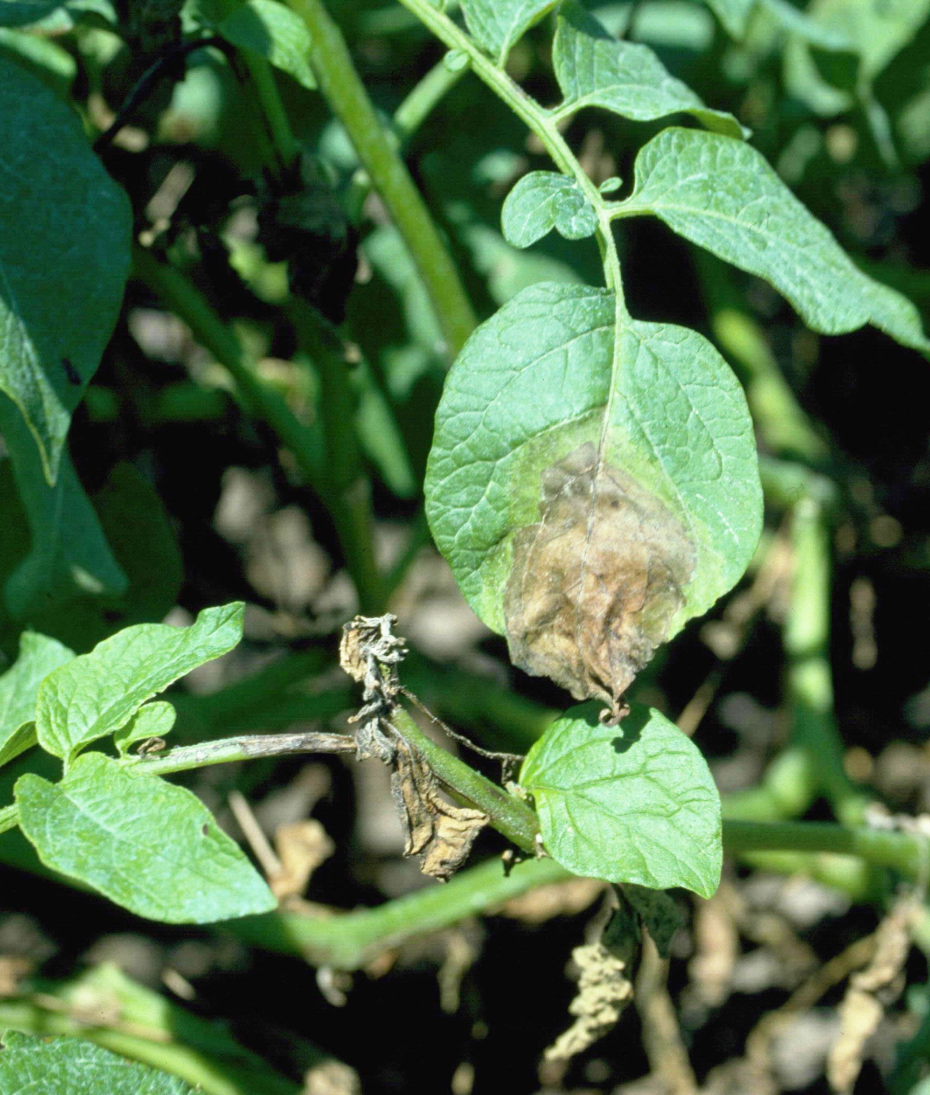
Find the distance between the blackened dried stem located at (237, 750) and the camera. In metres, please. Roughly 0.224 m.
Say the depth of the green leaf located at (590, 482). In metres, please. 0.241 m.
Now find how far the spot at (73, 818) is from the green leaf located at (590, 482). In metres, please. Roughly 0.084 m.
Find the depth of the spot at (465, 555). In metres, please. Approximately 0.240 m.
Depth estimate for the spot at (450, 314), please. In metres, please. Estimated at 0.304 m.
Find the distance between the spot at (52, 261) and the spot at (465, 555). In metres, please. I'd say 0.073 m.
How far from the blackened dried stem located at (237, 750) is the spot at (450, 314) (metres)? roughly 0.108 m
